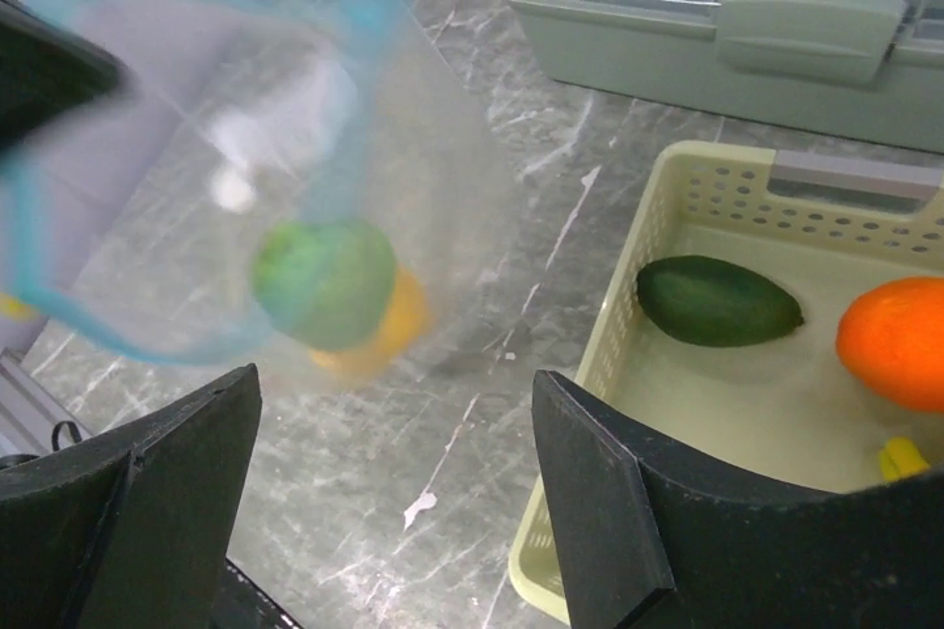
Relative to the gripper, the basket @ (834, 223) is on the right.
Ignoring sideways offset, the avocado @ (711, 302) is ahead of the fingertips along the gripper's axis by 14.7 cm.
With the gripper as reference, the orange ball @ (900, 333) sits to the right.
